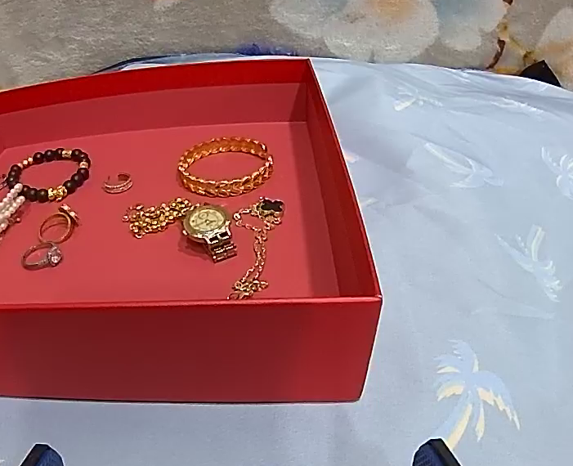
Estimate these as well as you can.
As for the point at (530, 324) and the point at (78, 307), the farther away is the point at (530, 324).
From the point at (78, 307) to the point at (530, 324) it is 184 millimeters.
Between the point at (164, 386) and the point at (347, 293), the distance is 77 millimeters.
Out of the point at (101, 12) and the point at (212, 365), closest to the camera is the point at (212, 365).
